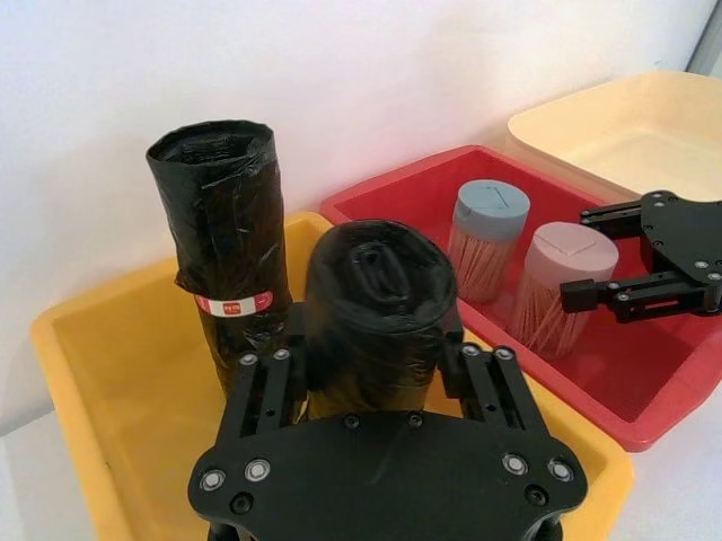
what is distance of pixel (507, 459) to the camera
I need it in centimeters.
Looks like 10.5cm.
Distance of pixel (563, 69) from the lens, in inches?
Close to 19.2in.
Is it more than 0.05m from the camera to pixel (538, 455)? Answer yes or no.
Yes.
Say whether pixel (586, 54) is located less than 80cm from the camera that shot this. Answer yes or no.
Yes.
